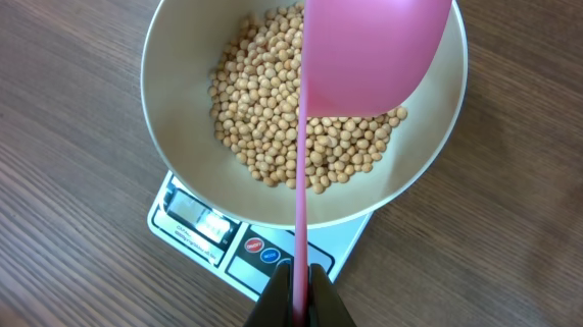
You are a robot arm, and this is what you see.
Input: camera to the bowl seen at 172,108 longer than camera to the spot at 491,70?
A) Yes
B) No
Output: B) No
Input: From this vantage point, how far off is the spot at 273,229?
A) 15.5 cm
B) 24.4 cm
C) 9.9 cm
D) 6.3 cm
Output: B) 24.4 cm
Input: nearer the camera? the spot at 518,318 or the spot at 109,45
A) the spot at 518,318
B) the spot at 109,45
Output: A) the spot at 518,318
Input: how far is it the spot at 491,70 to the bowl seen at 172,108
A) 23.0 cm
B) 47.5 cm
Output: A) 23.0 cm
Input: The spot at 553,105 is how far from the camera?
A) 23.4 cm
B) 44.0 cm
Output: A) 23.4 cm
